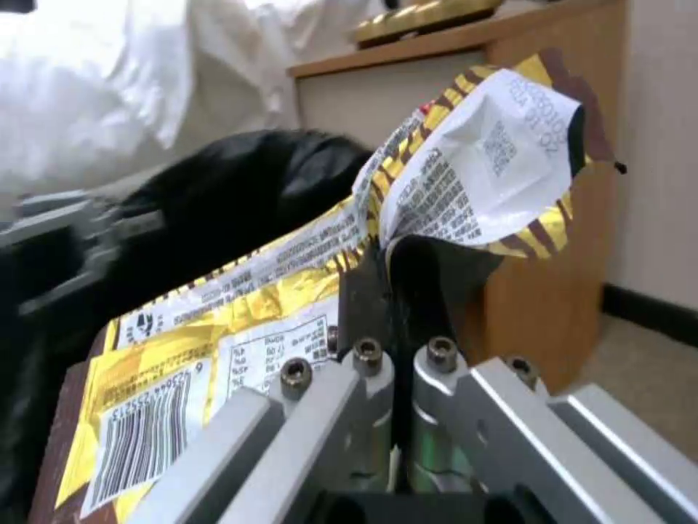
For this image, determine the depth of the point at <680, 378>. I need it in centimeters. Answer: 56.0
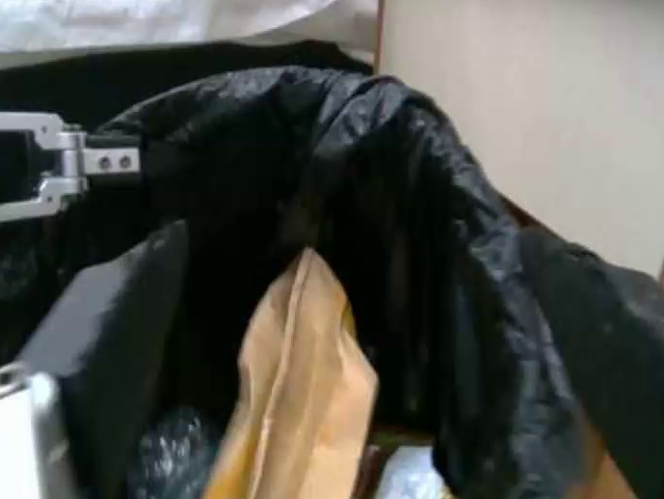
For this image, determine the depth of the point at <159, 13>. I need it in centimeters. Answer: 49.4
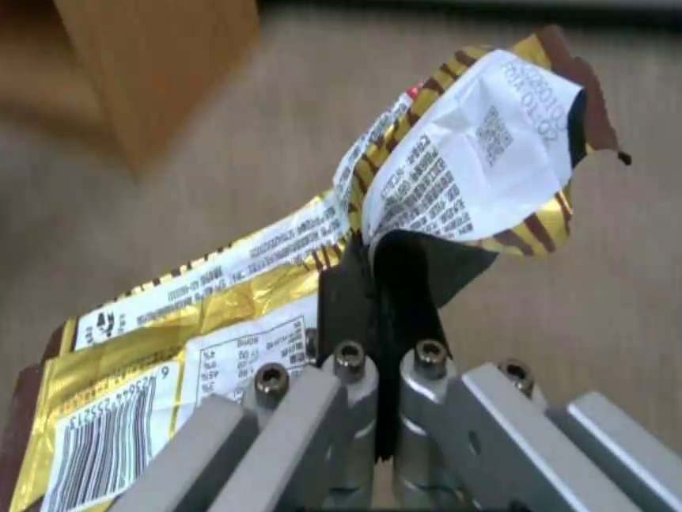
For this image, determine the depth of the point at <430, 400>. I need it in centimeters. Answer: 8.8
